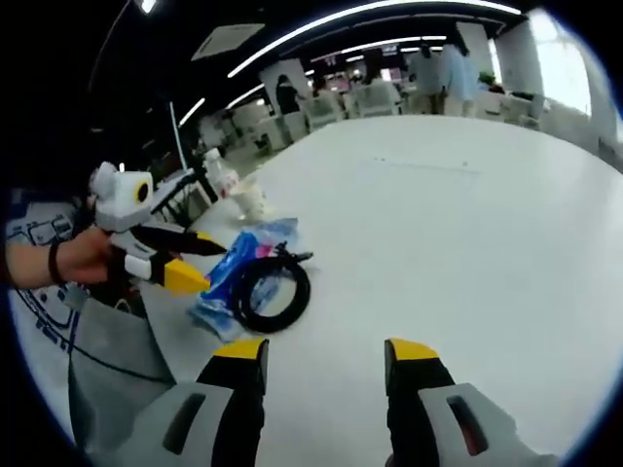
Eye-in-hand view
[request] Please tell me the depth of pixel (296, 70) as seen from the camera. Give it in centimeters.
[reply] 334.0cm
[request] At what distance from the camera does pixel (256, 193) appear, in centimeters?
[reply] 37.6cm
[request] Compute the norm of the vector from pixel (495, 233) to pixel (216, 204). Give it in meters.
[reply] 0.719m
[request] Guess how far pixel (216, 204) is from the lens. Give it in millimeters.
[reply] 612mm
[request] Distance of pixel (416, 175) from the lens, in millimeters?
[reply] 364mm
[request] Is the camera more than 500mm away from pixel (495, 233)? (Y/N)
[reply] N
